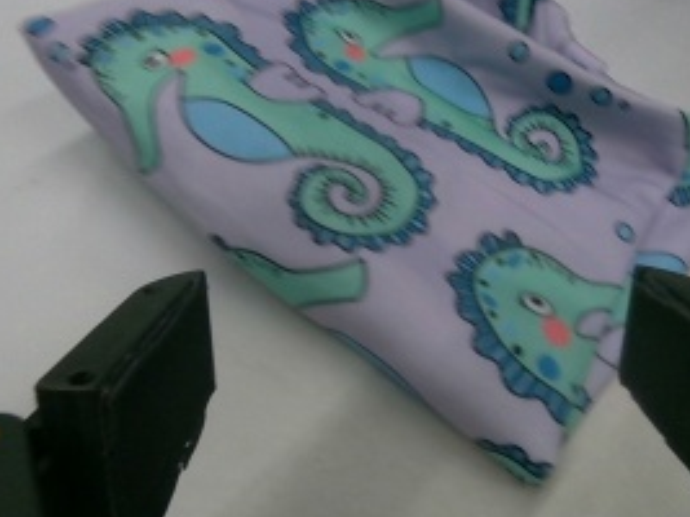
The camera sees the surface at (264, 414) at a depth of 0.145 m.
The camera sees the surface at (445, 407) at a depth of 0.133 m.
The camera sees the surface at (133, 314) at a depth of 0.083 m.
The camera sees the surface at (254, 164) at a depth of 0.159 m.
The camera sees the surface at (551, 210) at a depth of 0.165 m.
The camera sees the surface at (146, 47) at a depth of 0.183 m.
